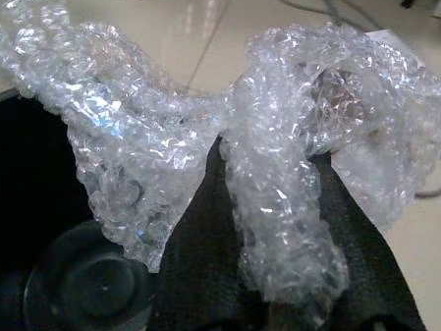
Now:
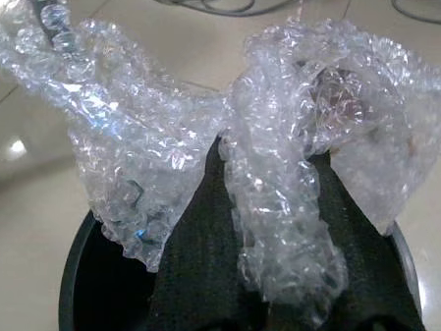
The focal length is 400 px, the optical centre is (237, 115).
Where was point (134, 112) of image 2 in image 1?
moved
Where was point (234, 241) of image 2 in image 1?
on the gripper
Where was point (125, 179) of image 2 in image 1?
moved
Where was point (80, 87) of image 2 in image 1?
moved
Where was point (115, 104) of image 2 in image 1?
moved
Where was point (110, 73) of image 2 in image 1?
moved
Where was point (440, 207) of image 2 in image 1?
hidden
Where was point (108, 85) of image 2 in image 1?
moved
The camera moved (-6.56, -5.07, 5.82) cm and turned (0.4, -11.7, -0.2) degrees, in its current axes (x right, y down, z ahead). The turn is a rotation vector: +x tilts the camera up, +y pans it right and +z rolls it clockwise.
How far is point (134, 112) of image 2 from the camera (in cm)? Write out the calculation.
In image 1: it moved, so can't triangulate
Estimated depth ≈ 12.7 cm
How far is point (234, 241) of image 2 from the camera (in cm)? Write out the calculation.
In image 1: it moves with the camera, so can't triangulate
Estimated depth ≈ 6.2 cm
